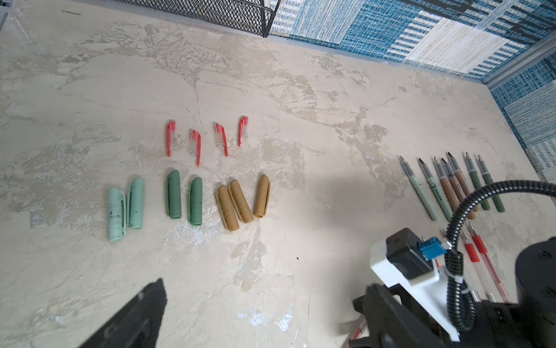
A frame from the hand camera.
Prompt: What is the distance between the camera and the loose caps located at (175,195) (millimetres)? Digits only.
Response: 283

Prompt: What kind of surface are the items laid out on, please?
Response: A worn, off-white tabletop

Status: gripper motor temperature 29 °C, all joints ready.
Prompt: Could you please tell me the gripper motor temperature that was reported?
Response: 29 °C

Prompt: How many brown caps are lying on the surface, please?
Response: Three

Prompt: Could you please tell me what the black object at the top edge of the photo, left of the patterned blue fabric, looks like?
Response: A black mesh basket or tray

